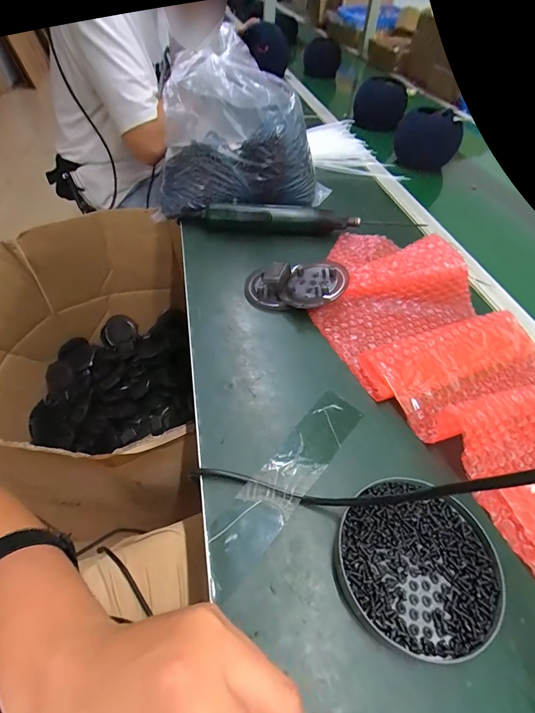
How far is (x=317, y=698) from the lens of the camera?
21.7cm

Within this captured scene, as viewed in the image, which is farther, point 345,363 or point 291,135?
point 291,135

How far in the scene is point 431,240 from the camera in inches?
17.59

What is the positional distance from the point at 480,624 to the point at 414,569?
4.7 centimetres

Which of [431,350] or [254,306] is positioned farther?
[254,306]

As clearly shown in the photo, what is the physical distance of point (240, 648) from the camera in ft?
0.531

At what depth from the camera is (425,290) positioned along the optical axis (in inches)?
17.28

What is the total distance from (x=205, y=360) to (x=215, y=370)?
0.068 feet

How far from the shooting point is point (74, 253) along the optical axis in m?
0.787

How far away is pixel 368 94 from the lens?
2.903 feet

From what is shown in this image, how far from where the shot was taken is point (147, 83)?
0.657 m

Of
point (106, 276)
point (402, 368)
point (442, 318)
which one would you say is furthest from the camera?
point (106, 276)

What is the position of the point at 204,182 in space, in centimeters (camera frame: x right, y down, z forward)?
(-9.6, -26.6, 53.0)

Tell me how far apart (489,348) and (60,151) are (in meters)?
1.036

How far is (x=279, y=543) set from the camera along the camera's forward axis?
0.270 metres

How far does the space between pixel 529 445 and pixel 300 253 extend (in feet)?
1.303

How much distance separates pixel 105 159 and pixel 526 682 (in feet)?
3.576

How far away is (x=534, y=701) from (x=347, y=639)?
0.392ft

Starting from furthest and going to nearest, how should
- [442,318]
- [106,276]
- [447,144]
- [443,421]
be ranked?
[106,276] > [447,144] > [442,318] > [443,421]

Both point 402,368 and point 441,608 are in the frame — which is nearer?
point 441,608

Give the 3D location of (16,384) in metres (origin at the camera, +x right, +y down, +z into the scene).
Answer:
(-0.583, 0.065, 0.806)

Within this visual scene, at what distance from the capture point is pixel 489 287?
1.585 feet

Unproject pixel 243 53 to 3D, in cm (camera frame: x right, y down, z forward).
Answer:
(-3.8, -46.8, 53.6)
